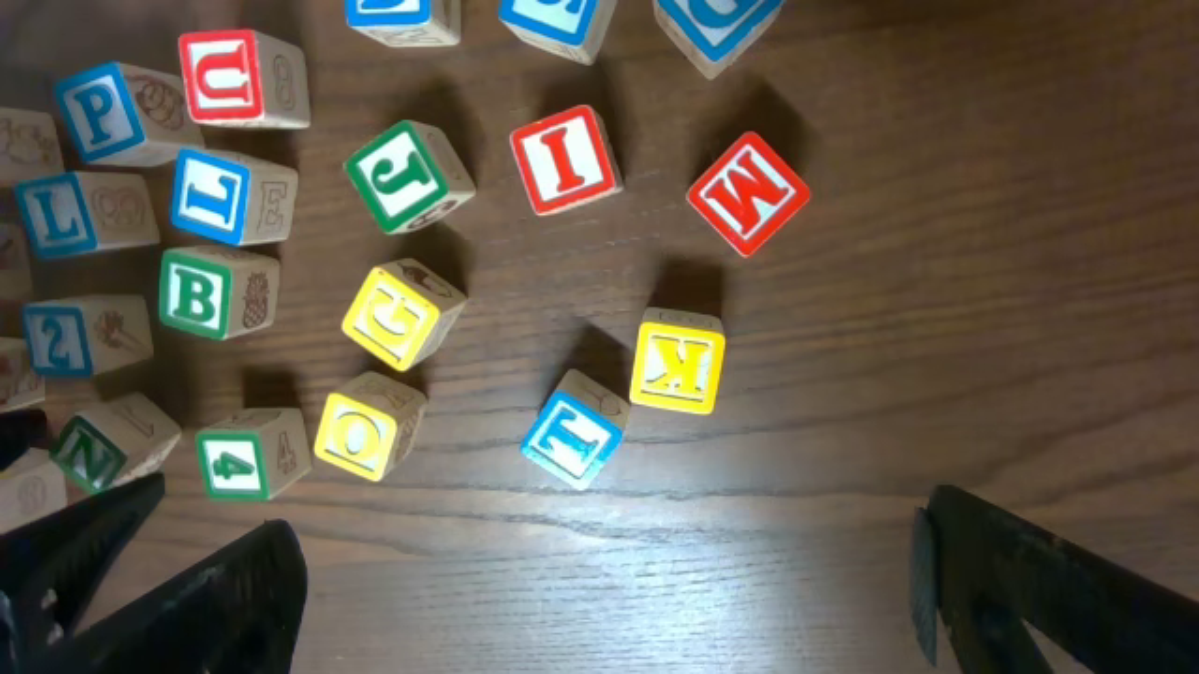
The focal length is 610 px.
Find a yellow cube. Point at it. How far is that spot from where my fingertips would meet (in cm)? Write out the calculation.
Where the fingertips would meet: pixel (592, 556), depth: about 9.5 cm
Yellow cube: pixel (371, 414), depth: about 23.5 cm
Ahead = object depth - fingertip depth = 23.5 - 9.5 = 14.0 cm
Right of the fingertips: about -8.6 cm
Down from the fingertips: about -0.3 cm
Straight-line distance = sqrt(ahead^2 + right^2 + down^2) = sqrt(14.0^2 + (-8.6)^2 + (-0.3)^2) = 16.4 cm
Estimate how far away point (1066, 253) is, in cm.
21.6
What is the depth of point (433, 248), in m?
0.249
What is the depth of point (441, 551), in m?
0.280
